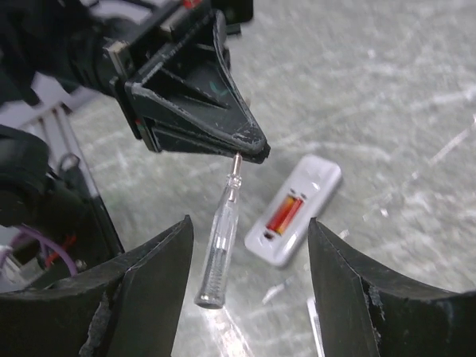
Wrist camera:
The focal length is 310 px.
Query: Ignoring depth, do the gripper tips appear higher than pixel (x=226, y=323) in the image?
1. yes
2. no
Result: 1. yes
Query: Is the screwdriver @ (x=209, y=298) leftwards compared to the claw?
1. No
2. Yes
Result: 2. Yes
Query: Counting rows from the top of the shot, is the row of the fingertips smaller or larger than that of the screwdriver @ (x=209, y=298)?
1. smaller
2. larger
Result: 1. smaller
